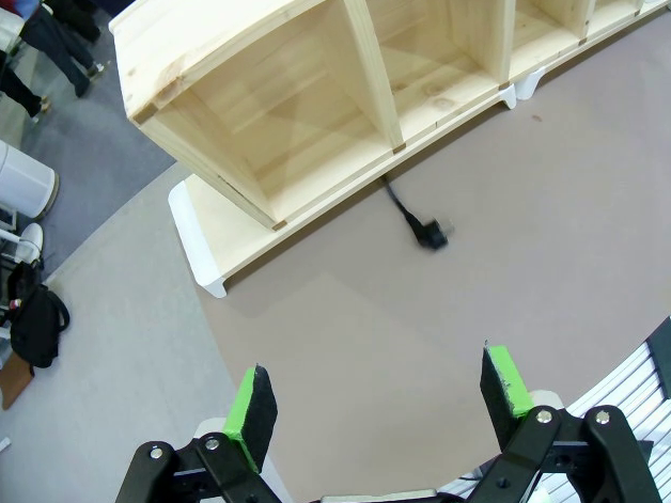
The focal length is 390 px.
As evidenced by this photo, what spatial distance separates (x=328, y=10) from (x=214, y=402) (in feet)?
4.681

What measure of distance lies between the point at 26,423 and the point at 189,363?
4.933 feet

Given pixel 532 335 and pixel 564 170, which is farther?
pixel 564 170

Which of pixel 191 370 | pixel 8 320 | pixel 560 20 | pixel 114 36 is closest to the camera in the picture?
pixel 114 36

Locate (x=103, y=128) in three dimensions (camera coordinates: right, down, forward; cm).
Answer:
(-146.6, -77.9, 205.6)

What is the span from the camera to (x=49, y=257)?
6.279ft

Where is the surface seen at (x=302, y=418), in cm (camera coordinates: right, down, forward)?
(-4.5, 23.0, 50.1)

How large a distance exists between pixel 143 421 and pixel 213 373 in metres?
0.459

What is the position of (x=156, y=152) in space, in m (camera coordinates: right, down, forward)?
(-0.927, -0.516, 1.819)

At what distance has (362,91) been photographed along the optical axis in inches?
16.92

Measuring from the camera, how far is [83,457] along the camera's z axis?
4.921ft

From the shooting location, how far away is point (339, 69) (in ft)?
1.552

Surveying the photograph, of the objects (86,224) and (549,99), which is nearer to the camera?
(549,99)

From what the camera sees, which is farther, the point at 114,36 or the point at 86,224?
the point at 86,224

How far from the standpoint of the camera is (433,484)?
1.404 ft

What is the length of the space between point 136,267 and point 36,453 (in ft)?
4.755

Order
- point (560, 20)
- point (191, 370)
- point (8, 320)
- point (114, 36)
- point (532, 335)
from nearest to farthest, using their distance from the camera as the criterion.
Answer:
1. point (114, 36)
2. point (532, 335)
3. point (560, 20)
4. point (191, 370)
5. point (8, 320)

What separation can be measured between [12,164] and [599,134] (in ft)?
8.899

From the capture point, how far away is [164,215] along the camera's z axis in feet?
5.561

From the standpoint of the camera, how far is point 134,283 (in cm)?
165.0

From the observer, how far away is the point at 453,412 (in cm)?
44.9

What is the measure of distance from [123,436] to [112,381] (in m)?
0.265

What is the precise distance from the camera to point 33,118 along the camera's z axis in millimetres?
2534
